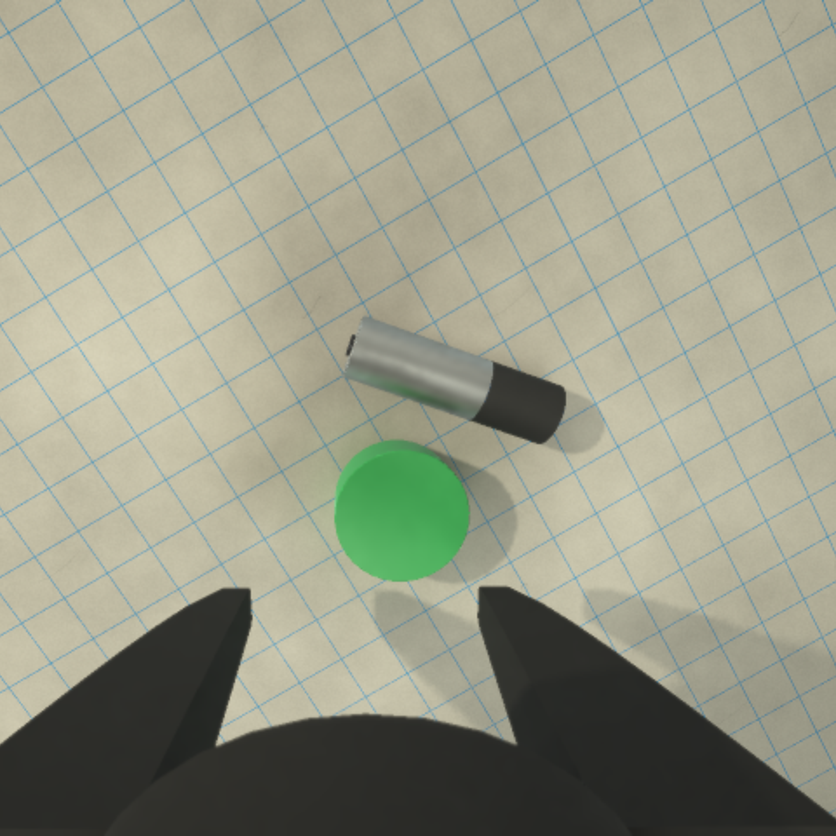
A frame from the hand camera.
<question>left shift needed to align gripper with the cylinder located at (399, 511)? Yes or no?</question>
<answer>no</answer>
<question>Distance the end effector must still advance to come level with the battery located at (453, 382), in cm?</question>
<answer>About 3 centimetres, forward only.</answer>
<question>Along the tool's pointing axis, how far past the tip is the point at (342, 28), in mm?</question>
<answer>Looks like 55 millimetres.</answer>
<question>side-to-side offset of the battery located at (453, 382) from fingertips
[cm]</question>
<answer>Maybe 3 centimetres to the right.</answer>
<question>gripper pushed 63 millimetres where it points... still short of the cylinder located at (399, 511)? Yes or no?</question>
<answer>no</answer>
